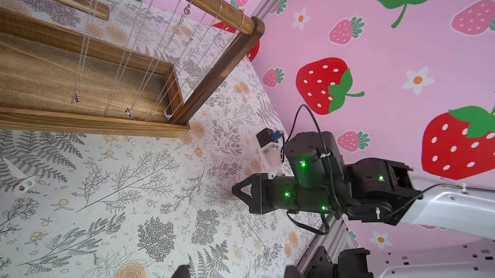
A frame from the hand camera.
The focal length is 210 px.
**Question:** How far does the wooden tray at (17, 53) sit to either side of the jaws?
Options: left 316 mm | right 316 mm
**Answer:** left 316 mm

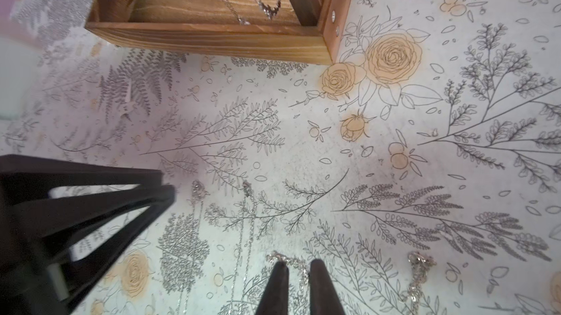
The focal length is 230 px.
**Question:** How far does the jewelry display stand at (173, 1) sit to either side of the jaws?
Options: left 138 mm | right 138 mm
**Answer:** left 138 mm

